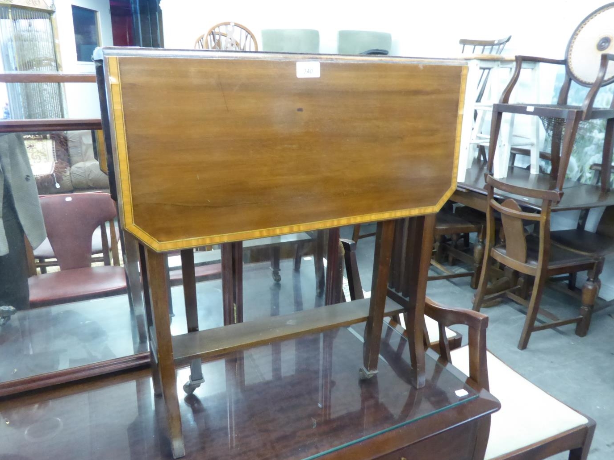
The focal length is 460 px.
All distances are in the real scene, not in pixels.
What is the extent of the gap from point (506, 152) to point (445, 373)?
190cm

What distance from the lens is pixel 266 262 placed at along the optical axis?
170 cm

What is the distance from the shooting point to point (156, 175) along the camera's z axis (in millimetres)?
722

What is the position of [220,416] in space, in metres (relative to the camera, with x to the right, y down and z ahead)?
(-0.19, 0.42, 1.03)

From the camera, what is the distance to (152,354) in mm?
1014

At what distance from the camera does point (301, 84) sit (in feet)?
2.58

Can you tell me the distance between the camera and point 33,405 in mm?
1015

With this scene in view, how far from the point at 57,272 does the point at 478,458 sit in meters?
1.15

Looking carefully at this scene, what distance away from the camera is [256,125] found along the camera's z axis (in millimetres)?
772

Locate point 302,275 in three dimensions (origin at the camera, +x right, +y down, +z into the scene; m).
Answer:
(-0.02, 0.17, 1.72)

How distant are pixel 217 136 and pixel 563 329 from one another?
2.32m

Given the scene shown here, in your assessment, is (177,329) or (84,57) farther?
(84,57)

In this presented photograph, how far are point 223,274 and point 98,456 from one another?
603 millimetres

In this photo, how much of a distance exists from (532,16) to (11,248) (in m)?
3.20

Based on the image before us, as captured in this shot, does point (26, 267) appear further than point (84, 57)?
No

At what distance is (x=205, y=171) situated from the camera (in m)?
0.76

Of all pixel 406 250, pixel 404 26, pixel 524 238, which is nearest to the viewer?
pixel 406 250

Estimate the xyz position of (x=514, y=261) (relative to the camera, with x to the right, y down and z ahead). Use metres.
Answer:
(1.02, 0.16, 2.28)

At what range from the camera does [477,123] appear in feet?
10.0

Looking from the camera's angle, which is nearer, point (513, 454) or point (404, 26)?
point (513, 454)

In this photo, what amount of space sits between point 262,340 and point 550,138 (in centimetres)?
272

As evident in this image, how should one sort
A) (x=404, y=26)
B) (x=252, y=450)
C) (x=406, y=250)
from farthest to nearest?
1. (x=404, y=26)
2. (x=406, y=250)
3. (x=252, y=450)

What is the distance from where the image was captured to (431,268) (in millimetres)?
3191
